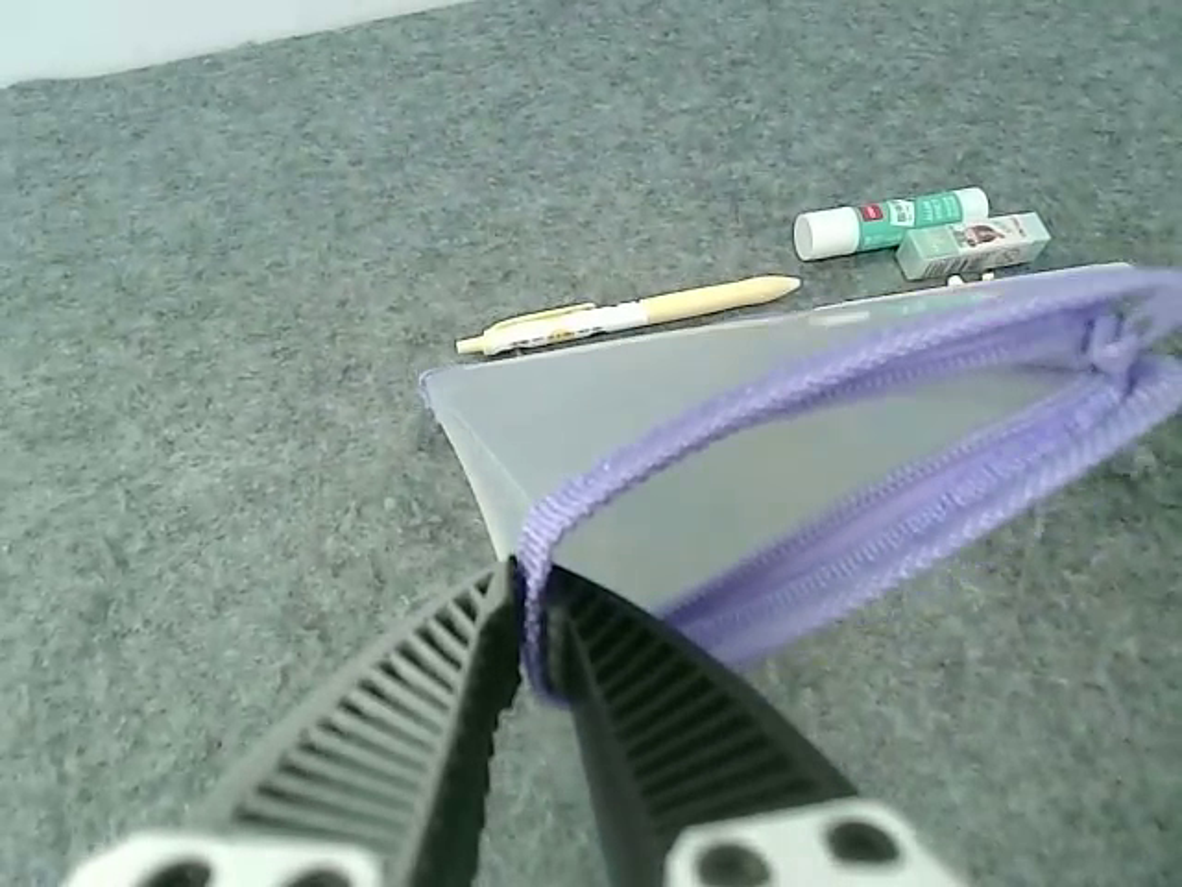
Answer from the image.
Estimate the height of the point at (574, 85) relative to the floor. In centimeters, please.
0.0 cm
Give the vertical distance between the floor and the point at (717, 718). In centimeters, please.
17.4 cm
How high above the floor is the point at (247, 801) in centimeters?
18.3 cm
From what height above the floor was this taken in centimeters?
27.1 cm
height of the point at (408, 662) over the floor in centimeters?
16.7 cm
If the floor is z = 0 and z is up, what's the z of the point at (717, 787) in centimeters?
18.1 cm
